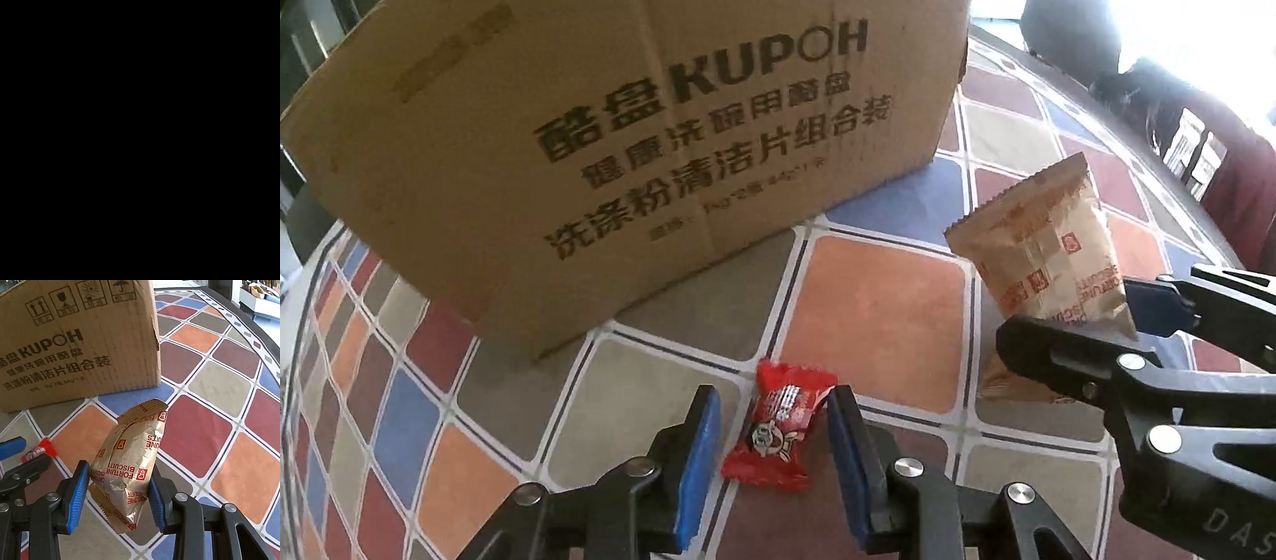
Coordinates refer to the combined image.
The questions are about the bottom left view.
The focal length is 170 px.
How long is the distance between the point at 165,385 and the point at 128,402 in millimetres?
48

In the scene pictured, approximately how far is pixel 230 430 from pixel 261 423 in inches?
1.73

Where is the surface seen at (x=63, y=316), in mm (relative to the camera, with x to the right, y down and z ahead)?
(-55, -79, 102)

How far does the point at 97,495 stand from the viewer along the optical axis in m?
0.10

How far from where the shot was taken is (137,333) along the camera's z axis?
0.416 ft

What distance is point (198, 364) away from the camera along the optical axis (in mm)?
210

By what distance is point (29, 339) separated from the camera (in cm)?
11.2

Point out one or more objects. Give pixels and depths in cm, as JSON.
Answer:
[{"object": "checkered tablecloth", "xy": [239, 444], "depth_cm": 14.8}, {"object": "KUPOH carton", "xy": [69, 346], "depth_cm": 12.8}]

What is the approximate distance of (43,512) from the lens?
5.7 centimetres

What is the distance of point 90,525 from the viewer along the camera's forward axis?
0.12 meters

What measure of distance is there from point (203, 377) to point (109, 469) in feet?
0.53

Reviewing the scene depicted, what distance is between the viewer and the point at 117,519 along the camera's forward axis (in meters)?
0.09

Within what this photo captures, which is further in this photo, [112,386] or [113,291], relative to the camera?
[112,386]

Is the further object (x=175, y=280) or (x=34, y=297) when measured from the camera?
(x=175, y=280)

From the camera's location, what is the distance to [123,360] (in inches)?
5.94

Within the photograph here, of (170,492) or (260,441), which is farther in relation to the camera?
(260,441)

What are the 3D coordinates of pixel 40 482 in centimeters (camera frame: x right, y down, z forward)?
(-10.1, 6.6, 14.7)

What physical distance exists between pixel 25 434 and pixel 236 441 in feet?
0.80
